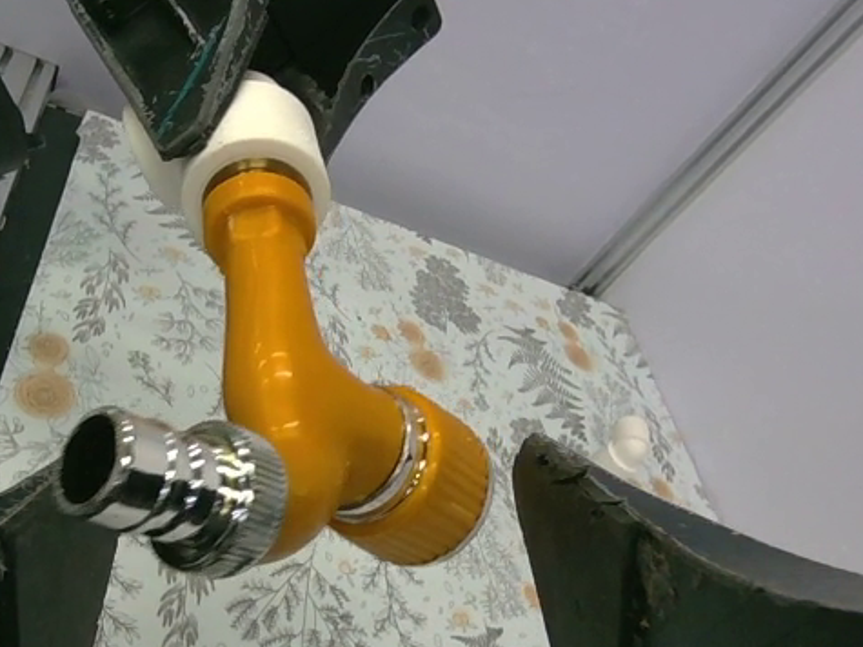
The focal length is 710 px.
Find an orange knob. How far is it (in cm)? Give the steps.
Location: (435, 511)
Edge pixels: (389, 561), (453, 416)
Span in the image = √((453 - 389)² + (561 - 416)²) = 158 px
Actual span ≈ 3.5 cm
Distance from the camera = focal length · actual span / span in the image = 710 · 3.5 / 158 = 15.7 cm
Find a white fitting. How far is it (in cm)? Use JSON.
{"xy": [266, 124], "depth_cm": 16.8}
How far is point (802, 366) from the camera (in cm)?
70.5
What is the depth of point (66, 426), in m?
0.469
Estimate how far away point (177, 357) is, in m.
0.550
